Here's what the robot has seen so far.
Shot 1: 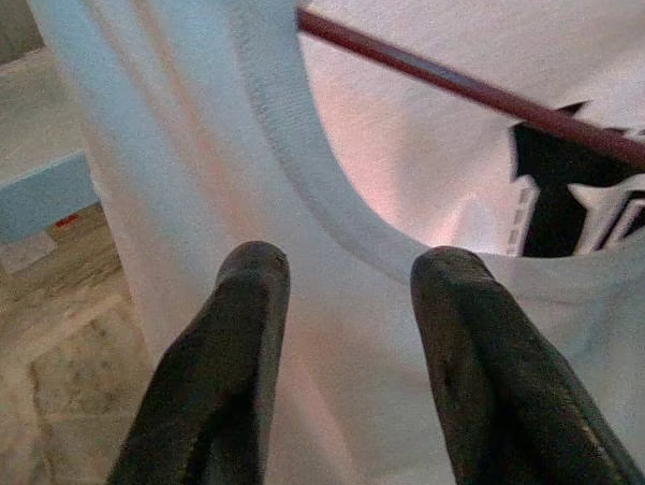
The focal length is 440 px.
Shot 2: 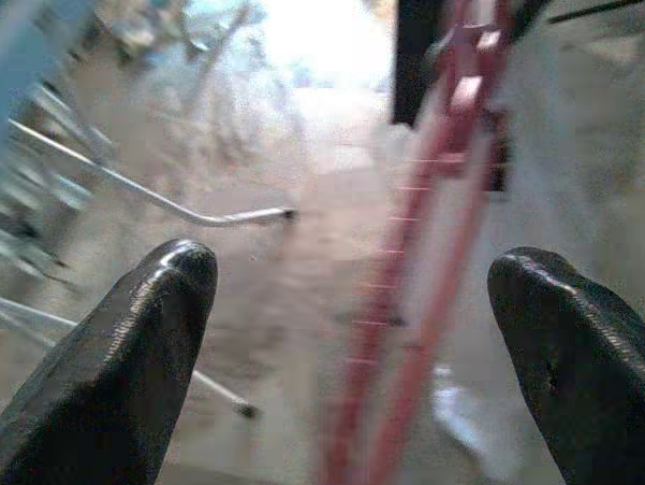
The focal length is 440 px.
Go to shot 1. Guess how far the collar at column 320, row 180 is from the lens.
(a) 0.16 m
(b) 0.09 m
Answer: (a) 0.16 m
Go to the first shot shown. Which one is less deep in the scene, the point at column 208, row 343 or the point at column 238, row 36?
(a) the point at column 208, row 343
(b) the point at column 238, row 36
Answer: (a) the point at column 208, row 343
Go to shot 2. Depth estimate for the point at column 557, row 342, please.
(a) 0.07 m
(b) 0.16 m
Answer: (a) 0.07 m
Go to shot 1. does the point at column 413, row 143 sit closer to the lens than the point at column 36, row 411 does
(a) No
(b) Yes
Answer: (b) Yes
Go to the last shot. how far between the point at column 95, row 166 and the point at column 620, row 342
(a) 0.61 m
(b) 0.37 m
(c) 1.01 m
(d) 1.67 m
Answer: (c) 1.01 m
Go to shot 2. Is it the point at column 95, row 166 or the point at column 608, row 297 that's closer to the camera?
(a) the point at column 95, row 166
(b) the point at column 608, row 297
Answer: (b) the point at column 608, row 297
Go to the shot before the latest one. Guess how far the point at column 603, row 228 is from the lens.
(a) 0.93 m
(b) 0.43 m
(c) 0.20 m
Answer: (c) 0.20 m
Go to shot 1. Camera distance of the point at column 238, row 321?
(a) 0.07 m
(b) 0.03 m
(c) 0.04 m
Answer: (a) 0.07 m
